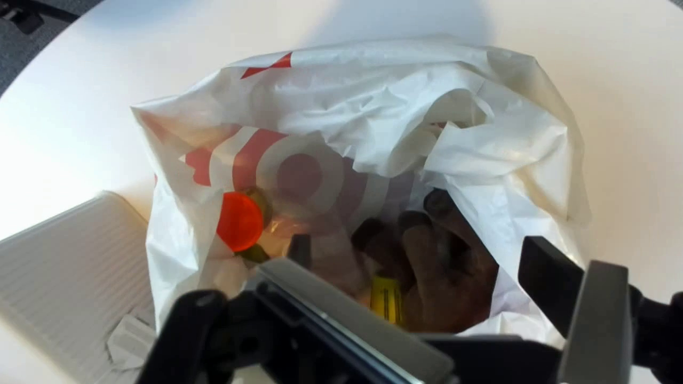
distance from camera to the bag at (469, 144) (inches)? The camera is 10.0 inches from the bag at (469, 144).
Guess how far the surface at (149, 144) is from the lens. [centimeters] Maybe 27.4 centimeters.
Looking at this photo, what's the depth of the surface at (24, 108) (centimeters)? I'd say 37.7 centimeters.
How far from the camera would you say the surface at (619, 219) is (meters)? Roughly 0.382 meters.
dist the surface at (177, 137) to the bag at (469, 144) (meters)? About 0.218 meters.
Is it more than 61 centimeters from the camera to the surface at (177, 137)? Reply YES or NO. NO
